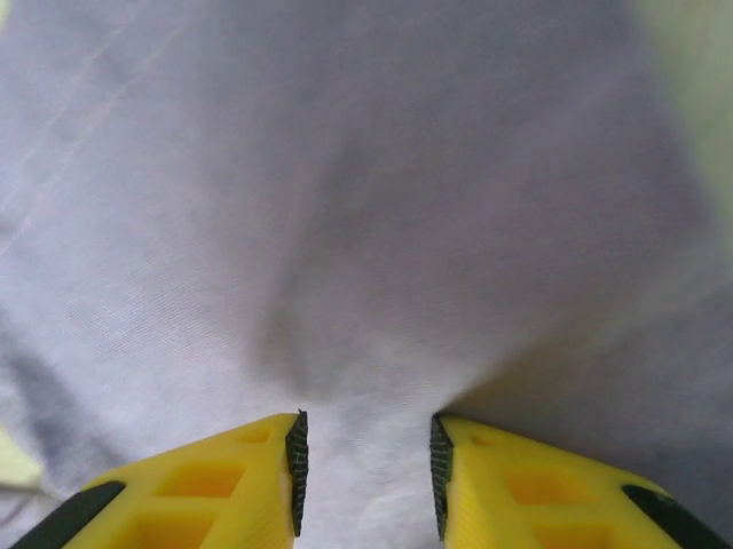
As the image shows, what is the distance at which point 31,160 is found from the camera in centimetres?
9.4

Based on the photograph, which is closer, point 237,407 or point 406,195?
point 406,195

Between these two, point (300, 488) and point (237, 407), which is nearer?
point (300, 488)

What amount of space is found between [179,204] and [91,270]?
3.7 centimetres

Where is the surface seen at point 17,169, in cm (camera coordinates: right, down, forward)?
(-7.6, -2.3, 9.7)

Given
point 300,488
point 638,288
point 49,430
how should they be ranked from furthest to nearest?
point 49,430 → point 300,488 → point 638,288

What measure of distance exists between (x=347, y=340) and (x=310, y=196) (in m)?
0.029

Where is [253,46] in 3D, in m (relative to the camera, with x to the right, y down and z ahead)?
(-0.016, -0.034, 0.066)

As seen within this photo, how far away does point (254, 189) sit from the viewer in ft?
0.255

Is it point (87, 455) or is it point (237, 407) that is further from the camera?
point (87, 455)

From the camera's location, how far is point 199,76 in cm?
7.1

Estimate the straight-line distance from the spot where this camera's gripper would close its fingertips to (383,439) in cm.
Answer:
0.5

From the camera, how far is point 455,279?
7.3cm

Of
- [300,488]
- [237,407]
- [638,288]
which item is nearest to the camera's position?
[638,288]

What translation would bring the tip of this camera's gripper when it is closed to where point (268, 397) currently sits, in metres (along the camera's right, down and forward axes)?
(-0.024, -0.005, 0.010)

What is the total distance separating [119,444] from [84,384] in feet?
0.083

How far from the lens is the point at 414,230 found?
0.233 feet

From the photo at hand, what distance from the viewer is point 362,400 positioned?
0.308 ft

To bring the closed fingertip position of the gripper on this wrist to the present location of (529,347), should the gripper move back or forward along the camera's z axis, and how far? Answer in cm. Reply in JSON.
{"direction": "back", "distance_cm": 2.0}

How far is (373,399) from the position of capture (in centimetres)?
9.3

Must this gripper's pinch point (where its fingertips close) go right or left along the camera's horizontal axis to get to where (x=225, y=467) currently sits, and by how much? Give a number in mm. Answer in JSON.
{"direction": "left", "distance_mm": 23}

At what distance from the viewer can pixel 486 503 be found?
59mm

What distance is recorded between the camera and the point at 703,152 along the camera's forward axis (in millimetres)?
53

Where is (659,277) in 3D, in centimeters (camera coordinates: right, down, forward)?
(4.1, 0.0, 6.2)

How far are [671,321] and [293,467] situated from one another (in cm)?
6.5

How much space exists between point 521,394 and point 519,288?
2.2 centimetres
